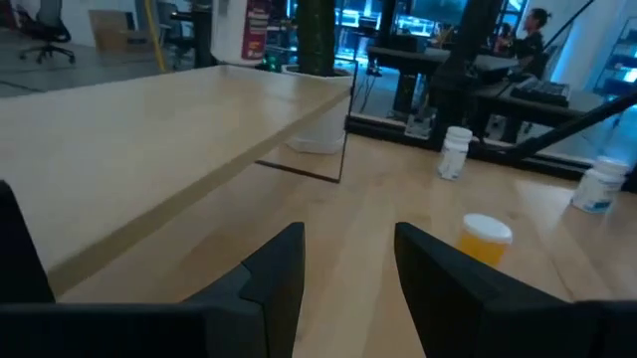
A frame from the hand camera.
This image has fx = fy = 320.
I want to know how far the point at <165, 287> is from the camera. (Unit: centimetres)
27.8 centimetres.

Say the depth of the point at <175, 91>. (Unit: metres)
0.308 metres.

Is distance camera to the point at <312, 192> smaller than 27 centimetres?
No.

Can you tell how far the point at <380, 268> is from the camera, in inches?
13.1 inches.

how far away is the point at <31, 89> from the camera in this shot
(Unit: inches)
127.0 inches.

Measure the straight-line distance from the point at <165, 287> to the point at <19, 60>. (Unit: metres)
5.786 metres.

